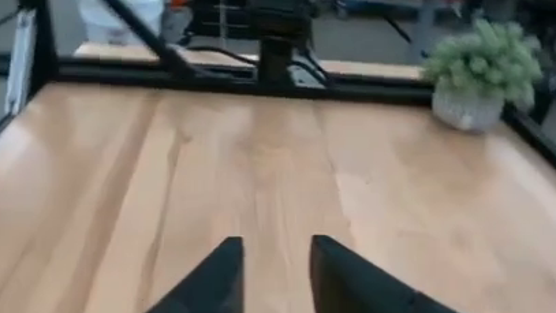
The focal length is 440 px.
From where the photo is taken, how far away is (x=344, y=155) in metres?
0.576

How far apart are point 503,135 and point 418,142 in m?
0.141

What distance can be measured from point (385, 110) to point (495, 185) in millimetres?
203

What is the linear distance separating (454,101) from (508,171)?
0.120 m

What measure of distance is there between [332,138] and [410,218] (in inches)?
6.63

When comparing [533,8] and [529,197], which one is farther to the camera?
[533,8]

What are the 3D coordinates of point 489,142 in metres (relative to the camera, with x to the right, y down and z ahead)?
(0.293, -0.018, 0.651)

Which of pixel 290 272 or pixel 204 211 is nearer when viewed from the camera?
pixel 290 272

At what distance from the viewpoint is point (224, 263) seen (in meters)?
0.086

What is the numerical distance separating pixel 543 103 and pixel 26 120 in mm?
770

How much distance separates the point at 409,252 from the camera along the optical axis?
43.4cm

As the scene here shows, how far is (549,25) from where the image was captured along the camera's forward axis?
2954 millimetres

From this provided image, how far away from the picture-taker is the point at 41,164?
47.9cm

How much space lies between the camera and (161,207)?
0.444 m

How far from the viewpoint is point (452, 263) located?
42.9 centimetres

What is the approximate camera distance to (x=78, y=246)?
0.381m

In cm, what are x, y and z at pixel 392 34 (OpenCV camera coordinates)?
(92.8, -99.5, 379.7)

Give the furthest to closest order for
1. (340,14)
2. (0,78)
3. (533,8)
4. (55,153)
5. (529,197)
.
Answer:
(340,14)
(533,8)
(0,78)
(529,197)
(55,153)

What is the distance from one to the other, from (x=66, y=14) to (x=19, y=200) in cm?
285.1

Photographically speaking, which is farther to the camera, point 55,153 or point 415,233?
point 55,153

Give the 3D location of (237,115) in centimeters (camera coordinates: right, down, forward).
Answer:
(-6.1, -5.8, 63.5)

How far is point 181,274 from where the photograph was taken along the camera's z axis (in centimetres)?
37.2

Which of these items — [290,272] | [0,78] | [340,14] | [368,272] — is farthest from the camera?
[340,14]
